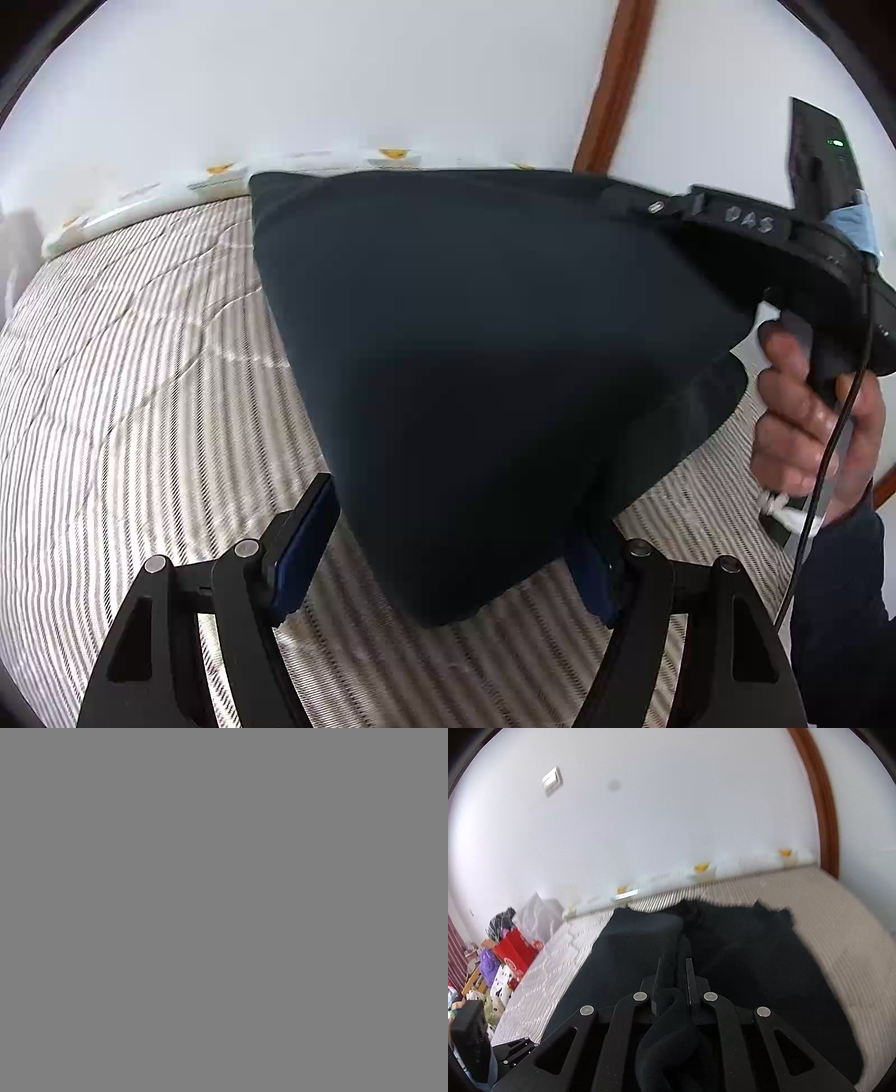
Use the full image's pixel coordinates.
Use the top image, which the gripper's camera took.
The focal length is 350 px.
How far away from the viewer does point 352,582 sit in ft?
0.400

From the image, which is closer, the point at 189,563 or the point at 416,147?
the point at 189,563

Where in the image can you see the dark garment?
[476,337]

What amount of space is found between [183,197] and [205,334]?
276mm

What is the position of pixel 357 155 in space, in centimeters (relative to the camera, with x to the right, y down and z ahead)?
(-11.3, -31.4, 37.8)

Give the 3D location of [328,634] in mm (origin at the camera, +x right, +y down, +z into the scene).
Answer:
(-44, 96, 105)

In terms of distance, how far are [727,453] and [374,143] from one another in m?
0.557

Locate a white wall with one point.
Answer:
(337, 84)

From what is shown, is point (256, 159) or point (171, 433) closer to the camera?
point (171, 433)

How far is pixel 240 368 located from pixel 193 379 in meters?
0.030

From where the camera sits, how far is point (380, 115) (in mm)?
364

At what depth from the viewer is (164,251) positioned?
0.782 feet

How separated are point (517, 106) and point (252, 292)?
520 mm

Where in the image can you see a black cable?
(840, 426)

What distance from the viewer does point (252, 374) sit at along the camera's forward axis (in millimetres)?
176

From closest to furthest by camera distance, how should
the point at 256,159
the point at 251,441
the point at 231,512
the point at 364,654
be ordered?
the point at 364,654 < the point at 231,512 < the point at 251,441 < the point at 256,159

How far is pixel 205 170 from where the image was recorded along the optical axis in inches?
11.67

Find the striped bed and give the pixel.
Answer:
(140, 393)

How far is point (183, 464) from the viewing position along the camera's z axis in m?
0.133

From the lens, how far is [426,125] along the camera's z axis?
0.400 meters

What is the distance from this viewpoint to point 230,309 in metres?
0.205
